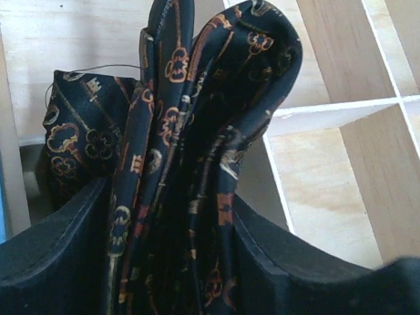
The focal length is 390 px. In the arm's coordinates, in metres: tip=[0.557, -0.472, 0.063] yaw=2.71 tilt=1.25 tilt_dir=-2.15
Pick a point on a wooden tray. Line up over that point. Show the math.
Wooden tray: at (362, 35)
Going straight down, the gripper lands at: (161, 187)
Error right in the image ~ 0.142 m
Error up in the image ~ 0.114 m
Image right, in the arm's axes = (cos(yaw), sin(yaw)) = (cos(2.71), sin(2.71)) = (-0.908, 0.418)
Image up, in the arm's axes = (-sin(yaw), cos(yaw)) = (-0.418, -0.908)
Move = error right * image right + error up * image up = 0.142 * (-0.908, 0.418) + 0.114 * (-0.418, -0.908) = (-0.177, -0.044) m
Goal = tip + move = (0.557, -0.472) + (-0.177, -0.044) = (0.380, -0.516) m
Distance to move = sqrt((-0.177)**2 + (-0.044)**2) = 0.182 m
Already lined up (within 0.02 m)? 0.182 >= 0.02, so no
